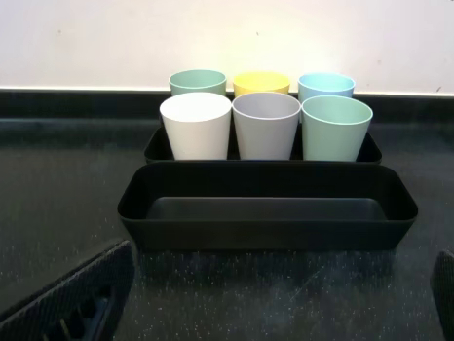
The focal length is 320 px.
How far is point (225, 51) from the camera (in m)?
0.53
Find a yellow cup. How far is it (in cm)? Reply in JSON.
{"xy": [265, 82], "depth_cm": 49.0}
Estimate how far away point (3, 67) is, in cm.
53.5
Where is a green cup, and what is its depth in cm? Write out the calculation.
Pixel: (325, 141)
Endpoints: (302, 127), (367, 129)
Apparent size = sqrt((367 - 302)^2 + (129 - 127)^2) = 65 px
Actual size ≈ 7.5 cm
Distance from the camera = focal length * actual size / apparent size = 320 * 7.5 / 65 = 36.9 cm
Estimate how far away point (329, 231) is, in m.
0.29
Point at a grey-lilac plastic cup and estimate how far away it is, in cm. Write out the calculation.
Pixel: (260, 105)
Endpoints: (235, 126), (296, 126)
Apparent size = 296 - 235 = 61 px
Actual size ≈ 7.2 cm
Distance from the camera = focal length * actual size / apparent size = 320 * 7.2 / 61 = 37.8 cm
